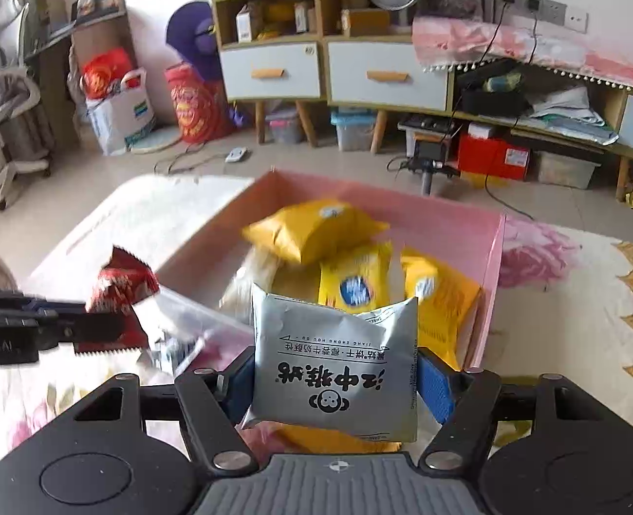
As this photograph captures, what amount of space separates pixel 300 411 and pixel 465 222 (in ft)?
0.852

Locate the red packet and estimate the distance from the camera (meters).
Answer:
(120,293), 0.192 meters

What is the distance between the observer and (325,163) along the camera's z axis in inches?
45.72

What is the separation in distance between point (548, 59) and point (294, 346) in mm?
1050

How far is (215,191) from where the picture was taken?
1.512ft

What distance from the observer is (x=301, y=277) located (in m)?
0.311

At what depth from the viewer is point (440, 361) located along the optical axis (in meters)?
0.110

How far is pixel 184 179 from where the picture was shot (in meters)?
0.498

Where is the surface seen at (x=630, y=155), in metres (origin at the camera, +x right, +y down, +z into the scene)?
(0.940, -0.321, 0.749)

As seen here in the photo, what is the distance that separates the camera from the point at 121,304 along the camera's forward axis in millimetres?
189

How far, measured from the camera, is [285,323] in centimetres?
12.5

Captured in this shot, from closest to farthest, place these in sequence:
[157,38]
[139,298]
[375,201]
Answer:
[139,298]
[375,201]
[157,38]

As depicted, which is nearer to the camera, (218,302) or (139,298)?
(139,298)

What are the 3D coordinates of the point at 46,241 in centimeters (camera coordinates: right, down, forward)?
(-102.2, -6.7, 108.0)

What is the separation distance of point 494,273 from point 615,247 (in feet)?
0.706

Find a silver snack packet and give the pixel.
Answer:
(334,362)

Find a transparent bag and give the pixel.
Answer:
(172, 352)

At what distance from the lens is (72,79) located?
1337mm

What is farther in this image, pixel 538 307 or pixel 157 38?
pixel 157 38

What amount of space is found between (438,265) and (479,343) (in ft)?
0.259
